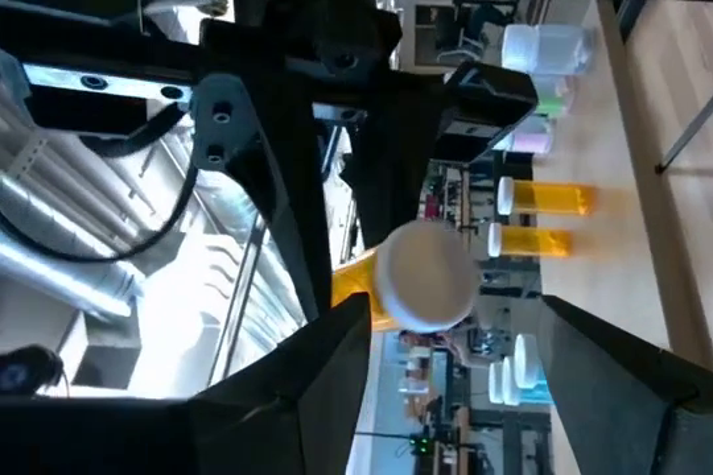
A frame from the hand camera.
- The white cap at [506, 182] is how far from the camera?
A: 48.9 cm
B: 10.9 cm
C: 29.6 cm
D: 17.9 cm
- C: 29.6 cm
- Should the end effector go left or right so it's aligned with the white cap at [506, 182]?
A: right
B: left
- A: right
